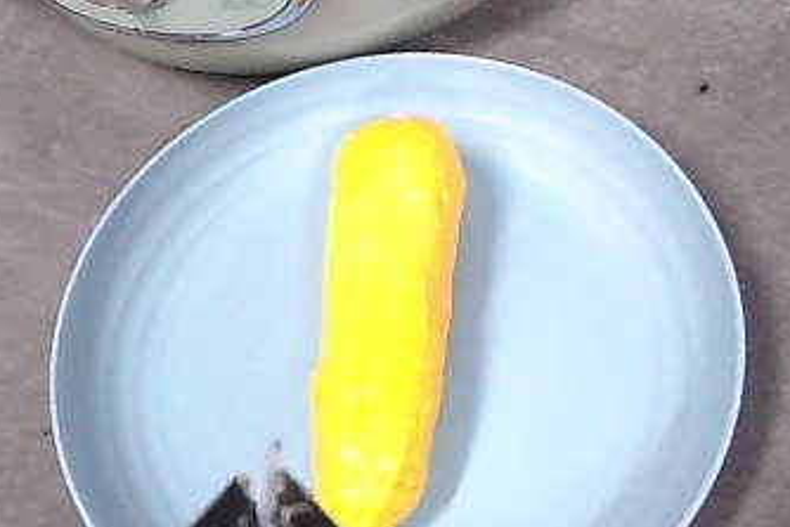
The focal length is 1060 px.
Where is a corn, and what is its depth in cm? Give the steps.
Location: (396, 183)
Endpoints: (323, 324), (445, 338)
Apparent span = √((445 − 323)² + (338 − 324)²) = 123 px
True span ≈ 3.5 cm
Depth = focal length × true span / apparent span = 1060 × 3.5 / 123 = 30.2 cm
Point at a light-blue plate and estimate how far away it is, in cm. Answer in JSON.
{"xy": [594, 365], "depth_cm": 30.9}
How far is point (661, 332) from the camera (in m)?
0.306
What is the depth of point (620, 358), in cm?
30.8
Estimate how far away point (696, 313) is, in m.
0.301
